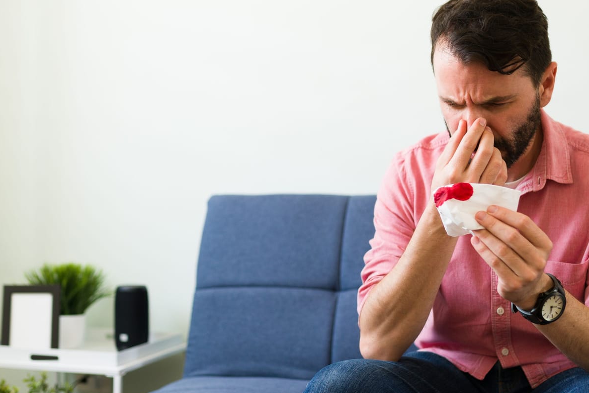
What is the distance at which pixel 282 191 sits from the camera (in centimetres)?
233

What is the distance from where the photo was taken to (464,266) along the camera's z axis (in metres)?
1.43

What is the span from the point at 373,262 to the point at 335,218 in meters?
0.56

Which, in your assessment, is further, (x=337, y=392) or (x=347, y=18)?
(x=347, y=18)

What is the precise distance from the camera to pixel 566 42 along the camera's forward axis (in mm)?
2076

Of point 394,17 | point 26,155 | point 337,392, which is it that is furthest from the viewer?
point 26,155

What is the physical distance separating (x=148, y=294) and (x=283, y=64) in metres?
0.83

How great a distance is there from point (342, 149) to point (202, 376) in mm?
791

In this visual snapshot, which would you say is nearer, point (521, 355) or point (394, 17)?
point (521, 355)

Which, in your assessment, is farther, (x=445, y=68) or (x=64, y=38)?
(x=64, y=38)

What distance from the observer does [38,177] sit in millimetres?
2608

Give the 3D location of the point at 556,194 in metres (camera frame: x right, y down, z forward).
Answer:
(0.50, 0.00, 1.40)

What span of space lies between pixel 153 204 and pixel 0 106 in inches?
26.8

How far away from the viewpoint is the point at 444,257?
1294 mm

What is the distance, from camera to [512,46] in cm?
127

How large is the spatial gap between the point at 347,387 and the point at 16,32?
6.46 feet

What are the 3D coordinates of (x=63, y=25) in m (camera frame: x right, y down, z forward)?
(-0.78, -0.58, 2.58)

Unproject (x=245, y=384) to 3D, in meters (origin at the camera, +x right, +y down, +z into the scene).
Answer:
(-0.12, 0.47, 1.85)

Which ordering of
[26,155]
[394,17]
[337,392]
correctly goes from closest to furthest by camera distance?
[337,392] < [394,17] < [26,155]

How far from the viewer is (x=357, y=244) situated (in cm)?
197

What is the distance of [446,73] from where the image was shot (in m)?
1.31

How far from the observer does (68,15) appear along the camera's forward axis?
2572 mm

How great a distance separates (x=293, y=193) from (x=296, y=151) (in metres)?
0.14
